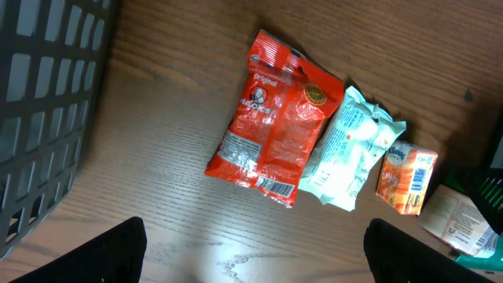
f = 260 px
<question>How far is it, along the gripper's heading, from the fingertips to the small orange box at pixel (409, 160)? I need it in centimetres.</question>
<answer>16.5 cm.</answer>
